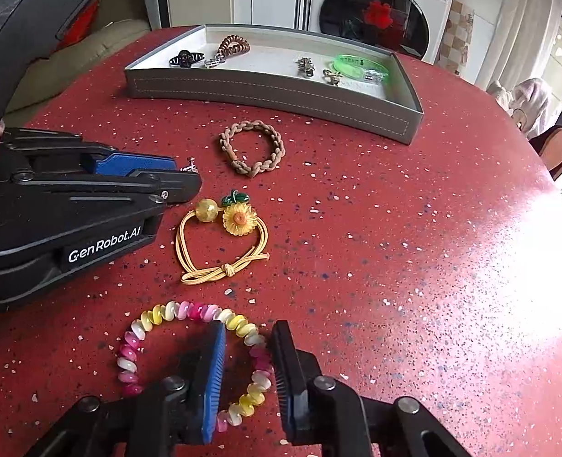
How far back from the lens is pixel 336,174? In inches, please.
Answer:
Maybe 7.7 inches.
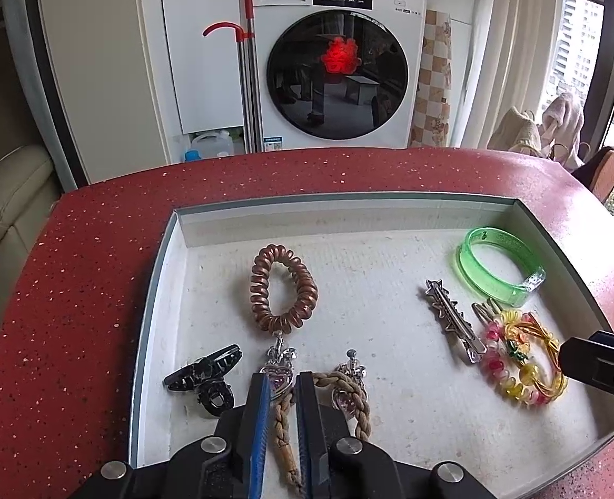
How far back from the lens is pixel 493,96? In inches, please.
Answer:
Maybe 37.1 inches.
